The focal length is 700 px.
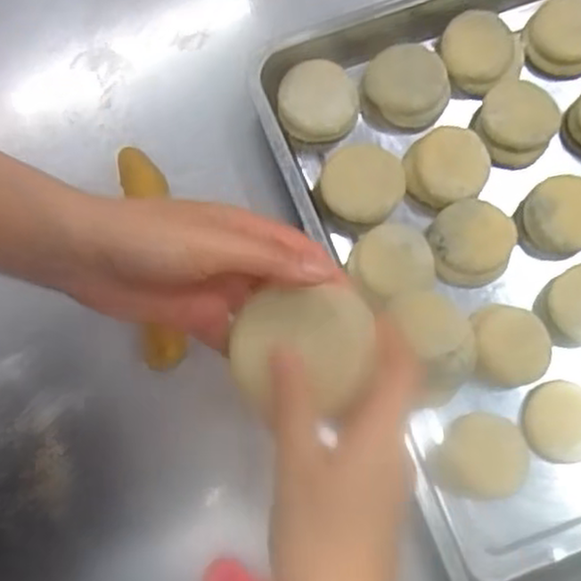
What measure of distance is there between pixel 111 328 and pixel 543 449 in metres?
0.366

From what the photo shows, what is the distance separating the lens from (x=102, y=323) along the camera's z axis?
1.960 ft

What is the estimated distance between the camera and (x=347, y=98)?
60.1 centimetres

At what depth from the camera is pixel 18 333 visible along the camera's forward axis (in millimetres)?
590

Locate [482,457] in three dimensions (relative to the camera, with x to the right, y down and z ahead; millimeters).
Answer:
(146, 129, 546)

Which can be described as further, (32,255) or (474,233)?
(474,233)

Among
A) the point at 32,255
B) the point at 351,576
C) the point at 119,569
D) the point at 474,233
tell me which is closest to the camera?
the point at 351,576

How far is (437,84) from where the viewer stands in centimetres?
61.6

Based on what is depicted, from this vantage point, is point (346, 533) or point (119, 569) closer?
point (346, 533)

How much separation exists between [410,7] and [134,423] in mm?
410

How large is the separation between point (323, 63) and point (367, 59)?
4.4 centimetres

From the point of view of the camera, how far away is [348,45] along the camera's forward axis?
2.019 feet

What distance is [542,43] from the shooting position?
0.638 m

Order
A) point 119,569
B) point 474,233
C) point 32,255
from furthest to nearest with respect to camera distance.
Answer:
point 474,233 → point 119,569 → point 32,255

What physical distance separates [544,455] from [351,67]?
1.178 feet

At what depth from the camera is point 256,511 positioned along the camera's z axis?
0.533m

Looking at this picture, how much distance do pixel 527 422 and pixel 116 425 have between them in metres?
0.330

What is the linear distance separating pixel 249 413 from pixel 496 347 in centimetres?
20.3

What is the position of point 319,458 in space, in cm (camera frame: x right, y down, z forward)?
(1.2, 6.9, 28.5)

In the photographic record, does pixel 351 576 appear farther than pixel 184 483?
No

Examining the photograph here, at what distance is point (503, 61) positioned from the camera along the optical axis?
630mm

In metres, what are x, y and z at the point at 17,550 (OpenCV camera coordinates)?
(-0.216, 0.205, 0.530)

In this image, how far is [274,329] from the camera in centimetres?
32.8
